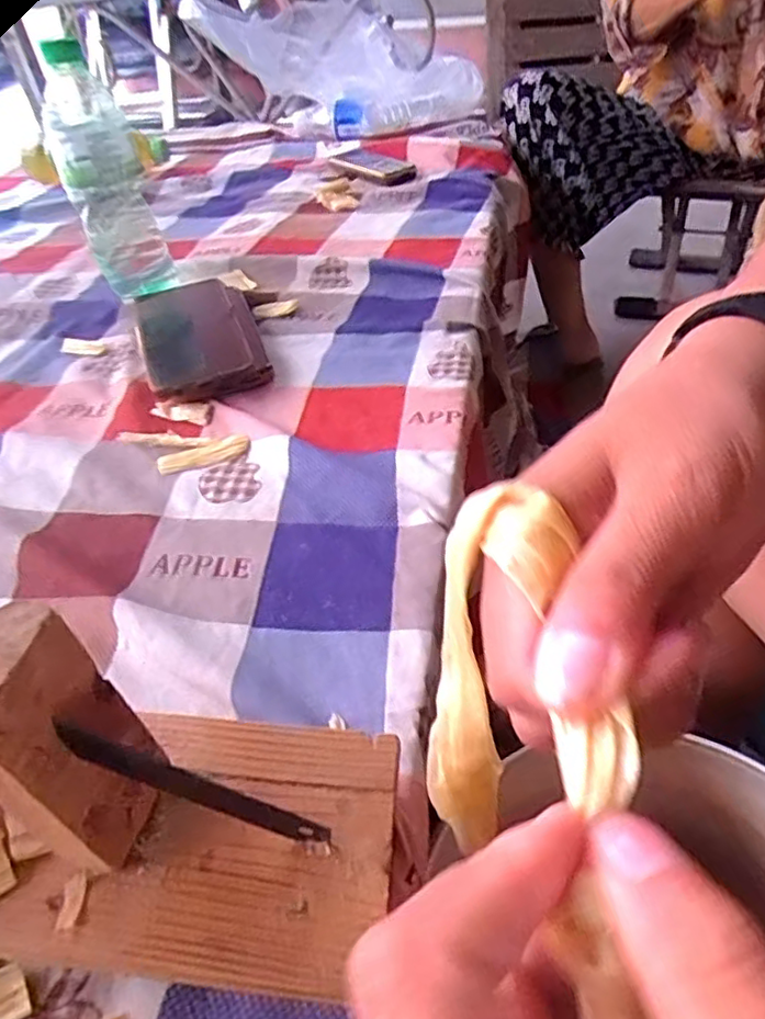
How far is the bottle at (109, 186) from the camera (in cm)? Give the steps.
Opposite edges: (48, 39), (150, 294)
Real size ≈ 23.9 cm
Size in pixels = √((150 - 48)² + (294 - 39)²) = 275 px
Focal length ≈ 690 px
Depth = focal length × real size / size in pixels = 690 × 23.9 / 275 = 60.0 cm
